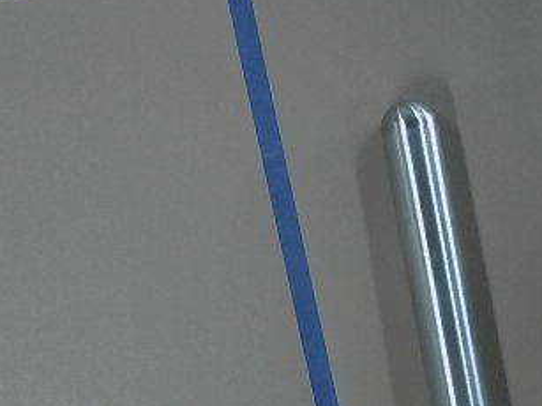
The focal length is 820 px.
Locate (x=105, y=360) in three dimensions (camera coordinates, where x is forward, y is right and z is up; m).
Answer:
(0.358, -0.072, -0.069)

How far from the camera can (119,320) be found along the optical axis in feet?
1.174

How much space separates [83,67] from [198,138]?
5.7 centimetres

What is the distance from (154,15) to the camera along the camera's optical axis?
35.3 cm

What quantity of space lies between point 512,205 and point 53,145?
0.200m

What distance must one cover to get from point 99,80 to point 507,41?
176 millimetres

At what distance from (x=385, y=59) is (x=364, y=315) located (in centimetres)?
11.2

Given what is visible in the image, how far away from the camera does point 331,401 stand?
35.9 cm

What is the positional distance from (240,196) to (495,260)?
4.52 inches

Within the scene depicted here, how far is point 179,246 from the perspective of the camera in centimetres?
35.6

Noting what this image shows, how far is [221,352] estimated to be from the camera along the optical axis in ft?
1.175

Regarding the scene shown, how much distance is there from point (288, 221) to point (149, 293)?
2.68 inches

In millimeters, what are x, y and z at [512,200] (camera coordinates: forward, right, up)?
(354, 106, 1)

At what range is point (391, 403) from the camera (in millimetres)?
358

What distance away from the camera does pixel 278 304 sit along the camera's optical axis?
1.171 ft

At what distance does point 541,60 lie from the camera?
0.352 meters

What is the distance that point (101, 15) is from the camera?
35.3 cm

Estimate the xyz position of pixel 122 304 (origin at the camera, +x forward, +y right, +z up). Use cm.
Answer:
(35.7, -6.4, -4.4)
